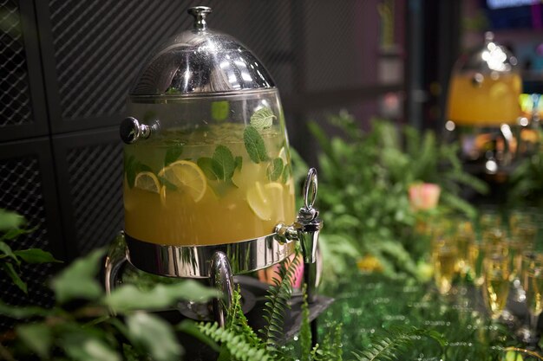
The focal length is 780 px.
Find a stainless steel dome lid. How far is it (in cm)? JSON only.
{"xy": [201, 65], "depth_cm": 117.1}
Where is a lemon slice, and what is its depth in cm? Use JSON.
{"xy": [186, 177], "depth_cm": 116.3}
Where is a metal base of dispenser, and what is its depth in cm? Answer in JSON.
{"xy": [197, 262], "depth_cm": 117.8}
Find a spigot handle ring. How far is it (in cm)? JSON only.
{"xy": [310, 189], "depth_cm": 124.9}
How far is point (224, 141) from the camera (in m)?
1.175
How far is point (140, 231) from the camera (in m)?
1.215
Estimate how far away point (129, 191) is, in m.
1.226
